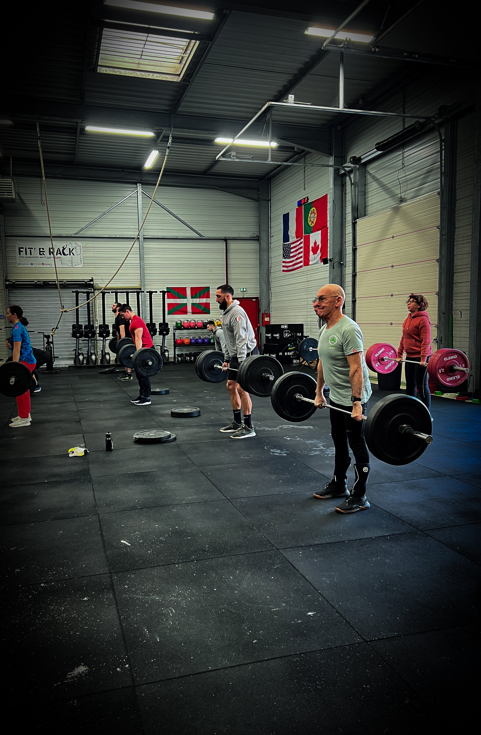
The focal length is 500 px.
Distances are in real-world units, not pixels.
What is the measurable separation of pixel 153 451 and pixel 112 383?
19.1ft

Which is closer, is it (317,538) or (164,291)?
(317,538)

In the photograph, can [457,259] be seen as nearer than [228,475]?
No

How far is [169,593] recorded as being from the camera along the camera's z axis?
7.31 ft

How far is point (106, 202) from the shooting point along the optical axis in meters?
13.8

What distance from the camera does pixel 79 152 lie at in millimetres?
12336

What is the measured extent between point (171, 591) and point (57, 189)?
13397mm

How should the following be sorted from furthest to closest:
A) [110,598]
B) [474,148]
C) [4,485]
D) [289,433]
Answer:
[474,148] > [289,433] > [4,485] > [110,598]

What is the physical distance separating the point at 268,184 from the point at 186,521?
13.3m

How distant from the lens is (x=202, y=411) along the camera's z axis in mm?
6938

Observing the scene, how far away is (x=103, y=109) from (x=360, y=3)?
17.4ft

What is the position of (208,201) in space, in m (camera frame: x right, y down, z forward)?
(-0.94, -4.86, 14.71)

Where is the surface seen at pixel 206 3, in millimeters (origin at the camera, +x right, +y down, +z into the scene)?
(-413, -4393, 6078)

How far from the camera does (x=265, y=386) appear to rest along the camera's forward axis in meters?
4.56

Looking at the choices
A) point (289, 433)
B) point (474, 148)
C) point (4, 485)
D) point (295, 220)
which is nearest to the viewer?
point (4, 485)

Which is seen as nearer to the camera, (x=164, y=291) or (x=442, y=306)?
(x=442, y=306)

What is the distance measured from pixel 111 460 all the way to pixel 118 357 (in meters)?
4.66

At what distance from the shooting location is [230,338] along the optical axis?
5.23m

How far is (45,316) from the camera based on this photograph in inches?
532

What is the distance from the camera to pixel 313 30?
22.9 ft

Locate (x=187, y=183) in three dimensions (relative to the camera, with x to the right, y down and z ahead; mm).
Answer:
(-1516, -5222, 14305)

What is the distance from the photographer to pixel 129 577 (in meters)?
2.38

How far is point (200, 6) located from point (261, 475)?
571 cm
